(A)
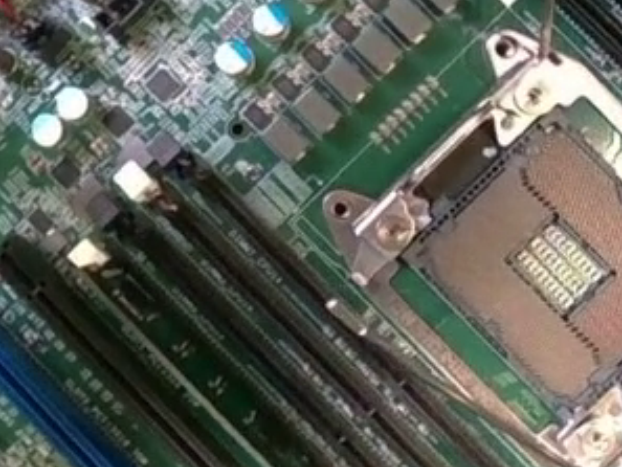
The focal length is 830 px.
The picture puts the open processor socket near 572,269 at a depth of 208mm.
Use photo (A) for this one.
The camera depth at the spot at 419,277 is 208mm.
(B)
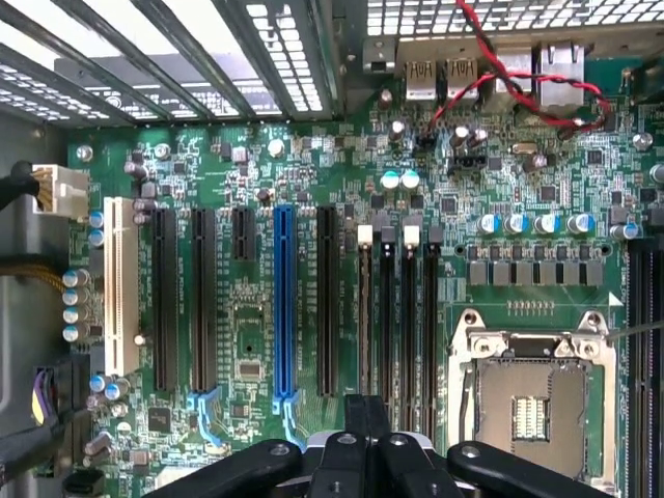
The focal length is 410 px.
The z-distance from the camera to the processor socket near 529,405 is 192mm.
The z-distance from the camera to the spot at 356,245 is 199mm.
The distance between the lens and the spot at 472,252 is 194mm.
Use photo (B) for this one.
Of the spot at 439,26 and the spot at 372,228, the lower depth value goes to the spot at 439,26.
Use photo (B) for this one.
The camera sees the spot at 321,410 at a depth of 202mm.
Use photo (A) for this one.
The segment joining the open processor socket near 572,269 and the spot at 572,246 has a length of 6mm.
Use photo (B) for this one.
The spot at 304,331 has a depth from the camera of 202mm.
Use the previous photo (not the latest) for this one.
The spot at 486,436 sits 211mm from the camera.
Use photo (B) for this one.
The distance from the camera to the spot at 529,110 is 176mm.
